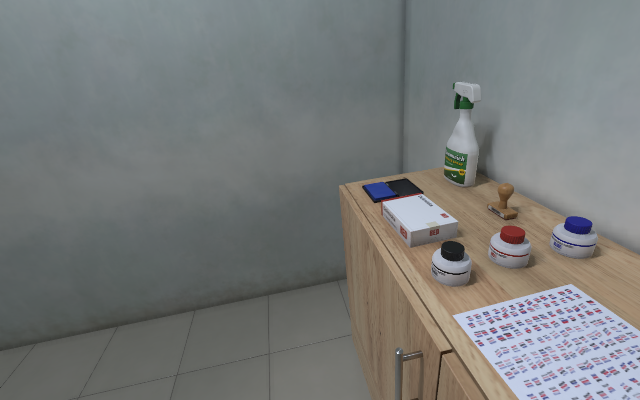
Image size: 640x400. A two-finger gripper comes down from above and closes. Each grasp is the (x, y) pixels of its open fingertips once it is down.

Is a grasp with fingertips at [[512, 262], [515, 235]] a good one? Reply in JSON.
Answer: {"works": true}

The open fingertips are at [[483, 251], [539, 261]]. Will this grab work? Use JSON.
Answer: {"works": false, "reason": "slips"}

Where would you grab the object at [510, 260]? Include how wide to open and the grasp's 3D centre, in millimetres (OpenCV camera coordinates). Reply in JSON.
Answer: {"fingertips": [[483, 242], [537, 252]], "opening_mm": 81, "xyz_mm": [337, 84, 514]}

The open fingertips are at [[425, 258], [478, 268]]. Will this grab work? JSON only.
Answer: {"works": true}

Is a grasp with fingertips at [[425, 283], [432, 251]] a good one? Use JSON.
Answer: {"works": false, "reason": "slips"}

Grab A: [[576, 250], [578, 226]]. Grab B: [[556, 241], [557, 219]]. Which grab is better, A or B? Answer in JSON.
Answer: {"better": "A", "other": "slips"}

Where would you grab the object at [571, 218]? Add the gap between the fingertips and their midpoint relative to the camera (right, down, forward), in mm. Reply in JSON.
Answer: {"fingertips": [[546, 231], [604, 242]], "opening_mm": 79, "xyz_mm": [457, 66, 521]}

